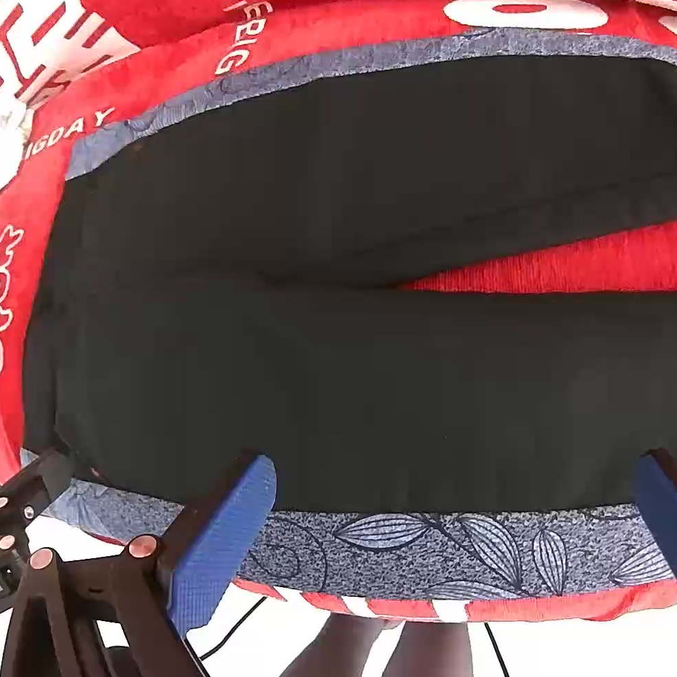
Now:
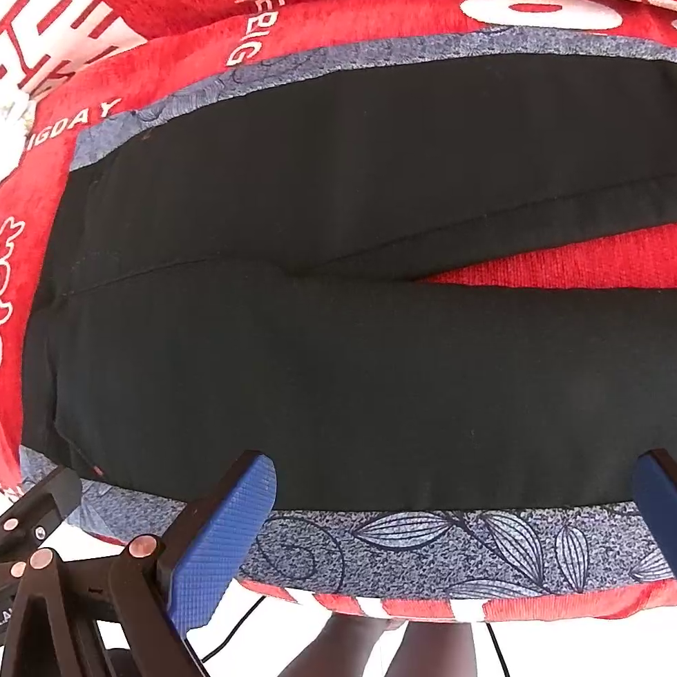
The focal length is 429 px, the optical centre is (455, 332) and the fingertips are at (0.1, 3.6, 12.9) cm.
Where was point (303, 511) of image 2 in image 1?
[286, 512]
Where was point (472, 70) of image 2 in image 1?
[452, 74]
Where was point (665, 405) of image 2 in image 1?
[642, 411]
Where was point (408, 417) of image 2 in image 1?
[385, 423]
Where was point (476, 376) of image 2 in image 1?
[451, 382]
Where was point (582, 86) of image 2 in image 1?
[564, 88]
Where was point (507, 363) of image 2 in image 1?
[481, 369]
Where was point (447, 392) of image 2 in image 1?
[423, 399]
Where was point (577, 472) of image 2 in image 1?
[555, 476]
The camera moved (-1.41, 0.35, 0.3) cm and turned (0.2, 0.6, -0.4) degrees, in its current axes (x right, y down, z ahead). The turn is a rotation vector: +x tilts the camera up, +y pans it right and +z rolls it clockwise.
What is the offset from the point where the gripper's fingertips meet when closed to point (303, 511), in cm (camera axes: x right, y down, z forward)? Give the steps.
Same point in image 1: (286, 512)
Lens distortion: too large to triangulate
Depth: about 20.3 cm
Right of the camera: about -8.1 cm
Down from the camera: about 9.5 cm
Offset = (right, down, depth) - fingertips = (-8.1, 9.5, 20.3) - (0.1, 3.6, 12.9) = (-8.2, 5.9, 7.4) cm
Between the fingers? no
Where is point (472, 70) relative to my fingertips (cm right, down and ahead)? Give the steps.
Same point in image 1: (452, 74)
Lens distortion: too large to triangulate
Depth: about 24.2 cm
Right of the camera: about 1.1 cm
Down from the camera: about -17.1 cm
Offset = (right, down, depth) - fingertips = (1.1, -17.1, 24.2) - (0.1, 3.6, 12.9) = (1.0, -20.7, 11.3) cm
Between the fingers? no
